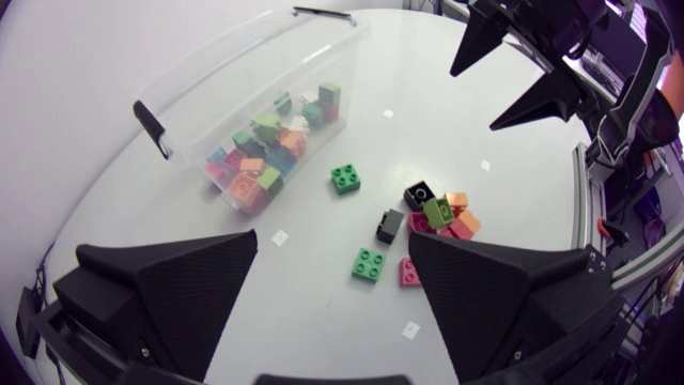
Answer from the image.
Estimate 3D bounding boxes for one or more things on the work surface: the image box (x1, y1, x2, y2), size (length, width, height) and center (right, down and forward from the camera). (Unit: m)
black toy brick: [376, 209, 404, 244], [0.034, 0.021, 0.032], [0.057, 0.044, 0.291] m

